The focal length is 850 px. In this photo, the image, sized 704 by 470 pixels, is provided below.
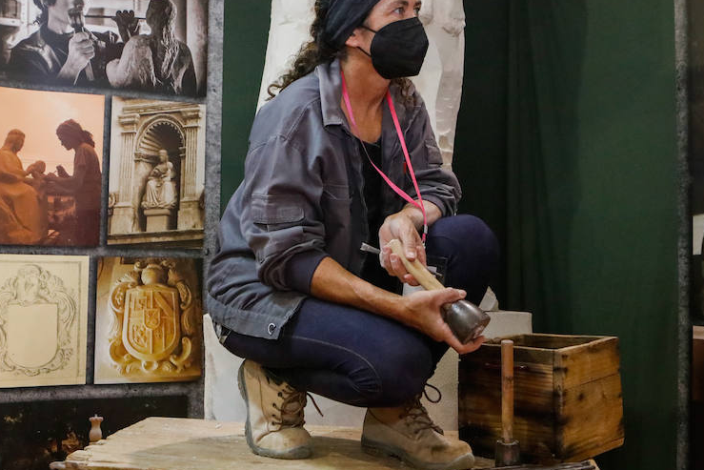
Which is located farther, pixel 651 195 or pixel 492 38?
pixel 492 38

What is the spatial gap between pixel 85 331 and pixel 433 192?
1.67 metres

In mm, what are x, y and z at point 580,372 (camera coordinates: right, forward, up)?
(571, 2247, -342)

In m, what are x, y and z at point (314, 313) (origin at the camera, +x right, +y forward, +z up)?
(-0.09, 2.04, -0.18)

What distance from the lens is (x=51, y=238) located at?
323 cm

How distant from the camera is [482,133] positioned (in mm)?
3945

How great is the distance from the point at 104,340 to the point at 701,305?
219cm

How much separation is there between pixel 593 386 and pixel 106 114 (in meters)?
2.08

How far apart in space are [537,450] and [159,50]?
2.16m

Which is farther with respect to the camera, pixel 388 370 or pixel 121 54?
pixel 121 54

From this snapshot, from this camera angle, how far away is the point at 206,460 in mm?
2085

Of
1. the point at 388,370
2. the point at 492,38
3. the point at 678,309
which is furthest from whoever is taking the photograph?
the point at 492,38

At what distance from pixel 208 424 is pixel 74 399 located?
3.25 feet

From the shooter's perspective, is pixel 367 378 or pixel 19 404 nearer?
pixel 367 378

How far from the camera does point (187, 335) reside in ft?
11.4

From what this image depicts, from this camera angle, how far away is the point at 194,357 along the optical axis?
3.49 meters

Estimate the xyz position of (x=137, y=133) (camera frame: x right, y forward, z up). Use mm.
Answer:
(-868, 3372, 408)

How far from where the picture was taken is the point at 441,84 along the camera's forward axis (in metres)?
3.37

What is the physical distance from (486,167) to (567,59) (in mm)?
613

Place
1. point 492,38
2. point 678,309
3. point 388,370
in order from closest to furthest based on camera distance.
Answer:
point 388,370
point 678,309
point 492,38

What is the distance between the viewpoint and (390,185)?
2.24m

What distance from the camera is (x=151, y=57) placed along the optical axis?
3394 mm

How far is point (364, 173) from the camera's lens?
7.44 feet
